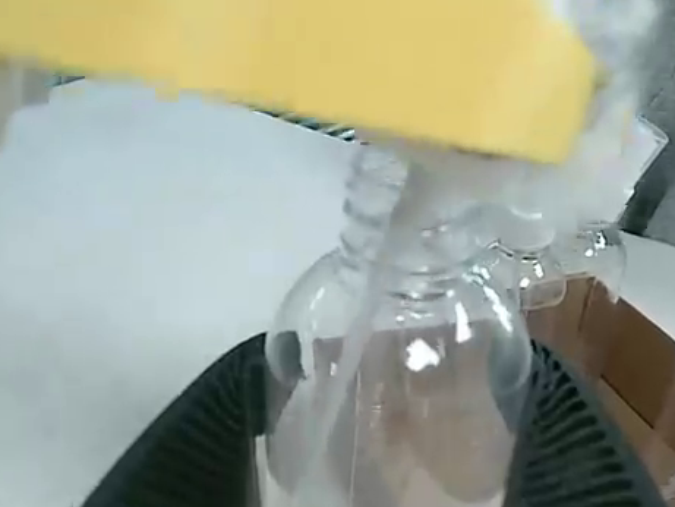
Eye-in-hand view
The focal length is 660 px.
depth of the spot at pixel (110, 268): 468 millimeters.
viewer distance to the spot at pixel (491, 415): 108 millimeters.
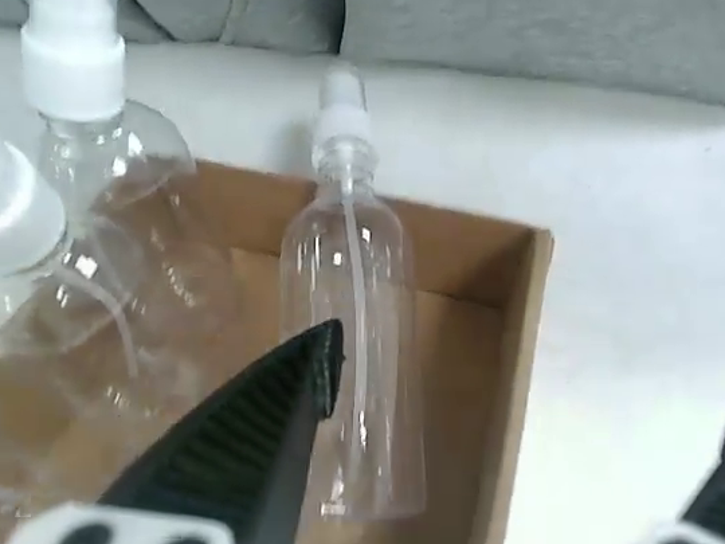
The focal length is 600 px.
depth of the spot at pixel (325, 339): 127 millimeters.
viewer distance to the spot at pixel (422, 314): 242 millimeters.
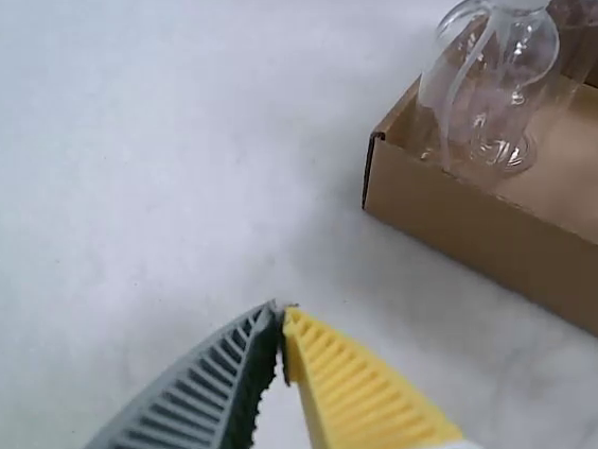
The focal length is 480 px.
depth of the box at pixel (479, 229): 215 millimeters.
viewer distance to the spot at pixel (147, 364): 212 millimeters.
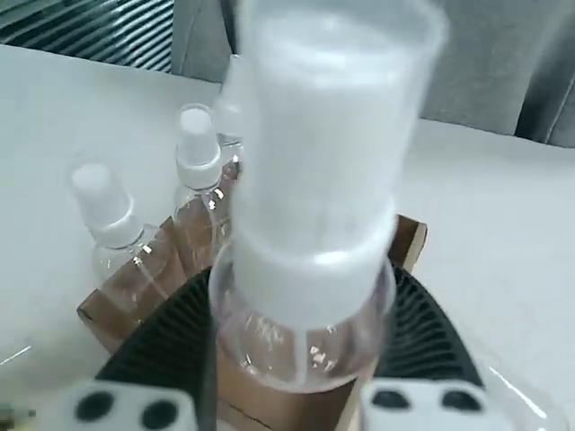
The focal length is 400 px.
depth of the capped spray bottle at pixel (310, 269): 92 millimeters.
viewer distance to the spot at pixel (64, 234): 340 millimeters.
